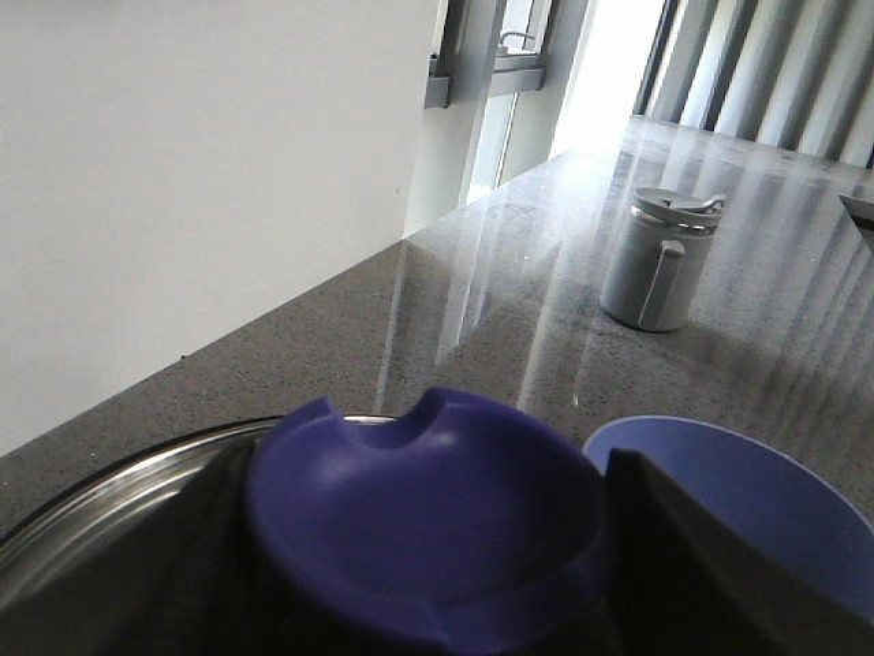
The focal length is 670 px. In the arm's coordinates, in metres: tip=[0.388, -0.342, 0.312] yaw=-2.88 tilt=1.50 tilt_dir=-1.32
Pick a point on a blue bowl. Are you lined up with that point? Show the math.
Blue bowl: pixel (451, 526)
Where the gripper would land, going straight down: (435, 492)
Error right in the picture ~ 0.001 m
Error up in the picture ~ -0.015 m
Picture right, in the arm's axes = (cos(yaw), sin(yaw)) = (cos(-2.88), sin(-2.88)) = (-0.966, -0.259)
Picture up, in the arm's axes = (-sin(yaw), cos(yaw)) = (0.259, -0.966)
Move = error right * picture right + error up * picture up = 0.001 * (-0.966, -0.259) + (-0.015) * (0.259, -0.966) = (-0.005, 0.014) m
Goal = tip + move = (0.388, -0.342) + (-0.005, 0.014) = (0.383, -0.328) m
Distance to move = sqrt((-0.005)**2 + 0.014**2) = 0.015 m
Lined up (within 0.02 m)? 0.015 < 0.02, so yes
